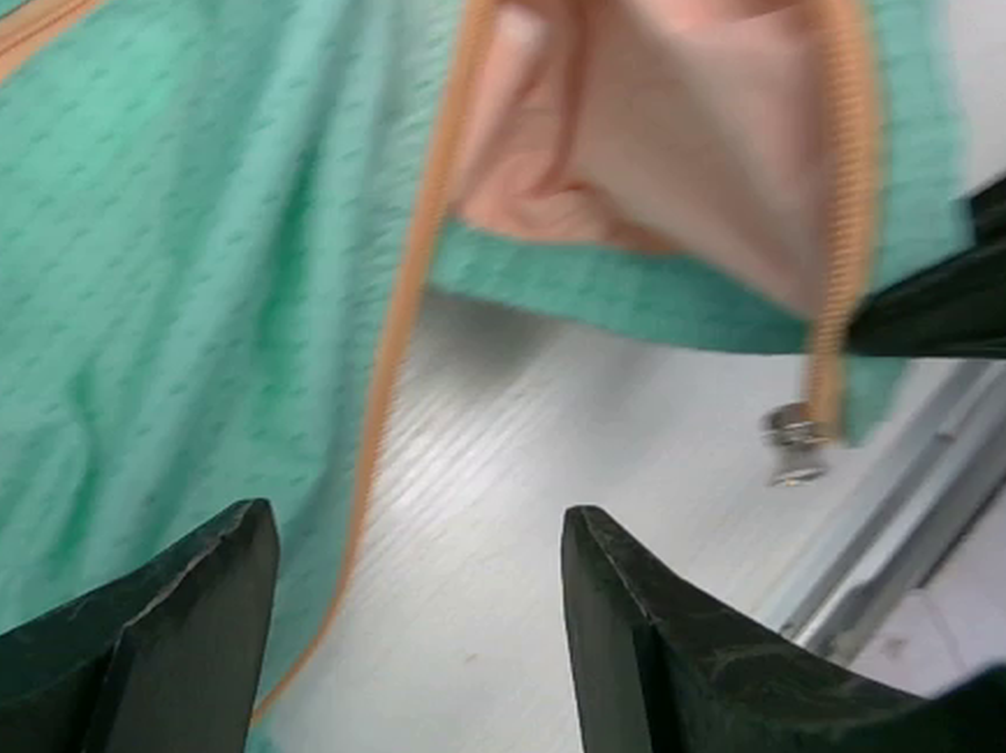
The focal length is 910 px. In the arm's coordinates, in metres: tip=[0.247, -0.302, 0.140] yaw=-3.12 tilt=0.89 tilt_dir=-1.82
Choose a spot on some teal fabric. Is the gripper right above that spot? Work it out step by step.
Teal fabric: at (98, 332)
Going straight down, the gripper lands at: (345, 485)
Gap right in the image ≈ -0.052 m
Gap up in the image ≈ 0.034 m
Image right, in the arm's axes = (cos(yaw), sin(yaw)) = (cos(-3.12), sin(-3.12)) = (-1.000, -0.022)
Image up, in the arm's axes = (-sin(yaw), cos(yaw)) = (0.022, -1.000)
Move = gap right × image right + gap up × image up = -0.052 × (-1.000, -0.022) + 0.034 × (0.022, -1.000) = (0.053, -0.033) m
Goal = tip + move = (0.247, -0.302) + (0.053, -0.033) = (0.300, -0.335) m
Distance to move = √(0.053² + (-0.033)²) = 0.062 m
Lined up (within 0.02 m)? 0.062 ≥ 0.02, so no
